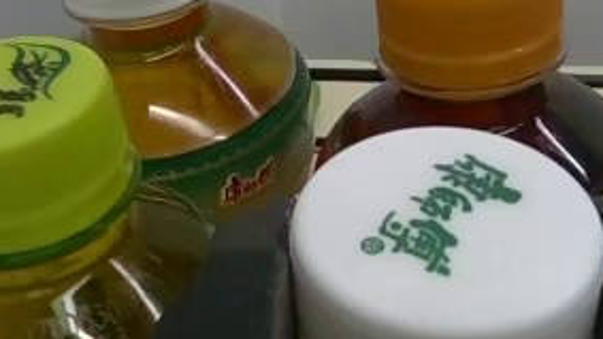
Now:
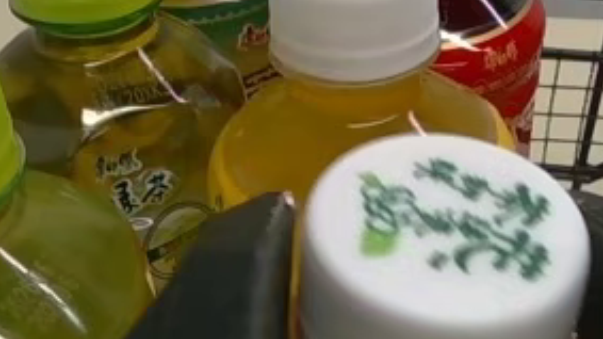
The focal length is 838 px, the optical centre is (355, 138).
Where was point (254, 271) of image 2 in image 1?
on the gripper
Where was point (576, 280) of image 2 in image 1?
on the gripper
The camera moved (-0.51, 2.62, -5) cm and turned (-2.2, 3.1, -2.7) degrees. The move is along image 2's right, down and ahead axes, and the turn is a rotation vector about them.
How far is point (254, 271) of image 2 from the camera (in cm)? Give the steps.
Match in image 1: it moves with the camera, so can't triangulate
Depth by eye ~ 7.5 cm
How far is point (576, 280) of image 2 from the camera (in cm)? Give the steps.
Match in image 1: it moves with the camera, so can't triangulate
Depth by eye ~ 8.1 cm
